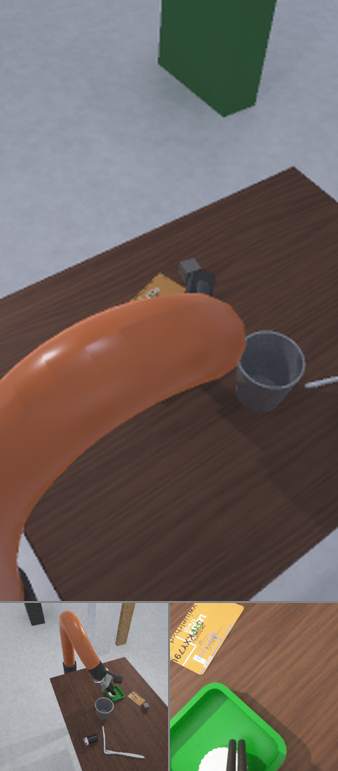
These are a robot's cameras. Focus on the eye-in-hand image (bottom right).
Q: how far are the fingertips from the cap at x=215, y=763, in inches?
0.9 in
